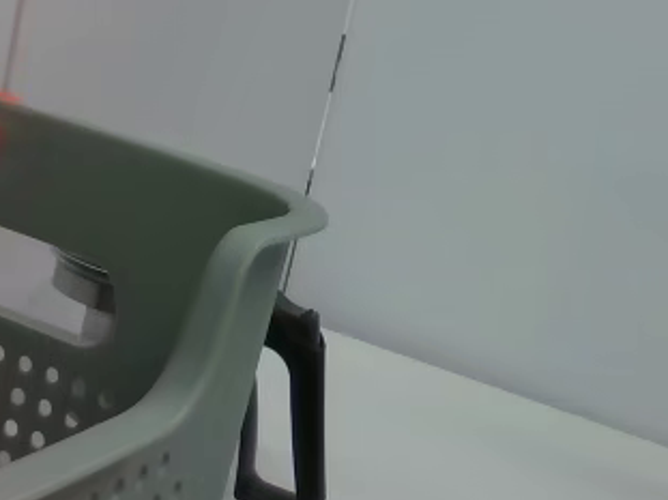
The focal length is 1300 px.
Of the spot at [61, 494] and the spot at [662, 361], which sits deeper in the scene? the spot at [662, 361]
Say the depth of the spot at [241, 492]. approximately 58.0 centimeters
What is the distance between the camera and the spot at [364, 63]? approximately 91.2 centimeters
